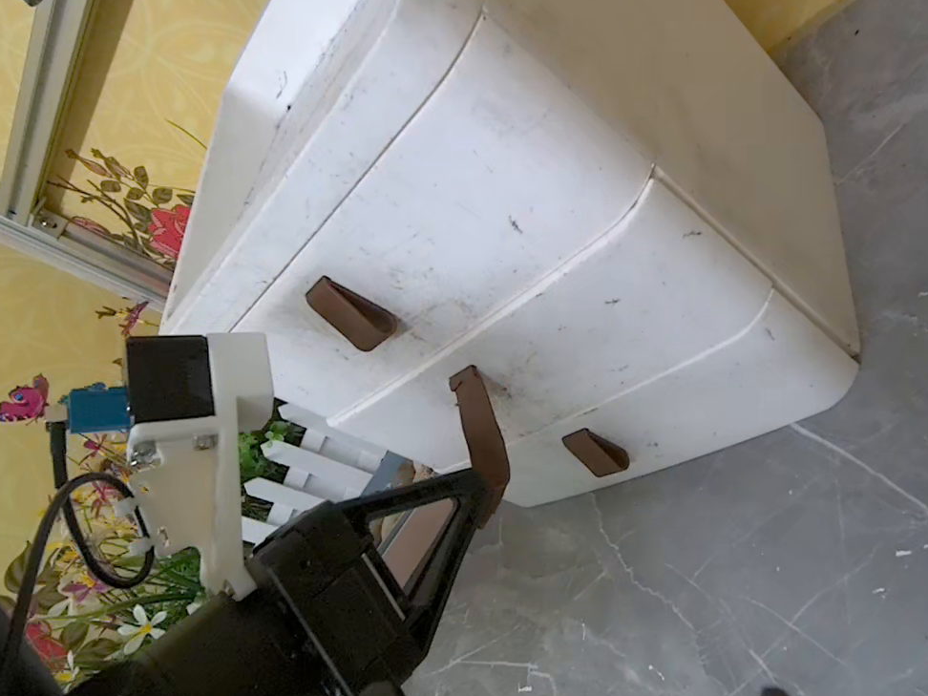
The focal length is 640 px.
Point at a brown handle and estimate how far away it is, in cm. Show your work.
Pixel: (354, 315)
Edges: (317, 282), (385, 340)
Size in pixels = √((385 − 317)² + (340 − 282)²) = 89 px
Actual size ≈ 3.7 cm
Distance = focal length × actual size / size in pixels = 640 × 3.7 / 89 = 26.6 cm
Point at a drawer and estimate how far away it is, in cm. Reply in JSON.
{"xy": [768, 379], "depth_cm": 30.0}
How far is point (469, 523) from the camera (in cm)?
26.4
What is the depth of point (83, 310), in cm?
78.1
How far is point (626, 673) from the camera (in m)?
0.33
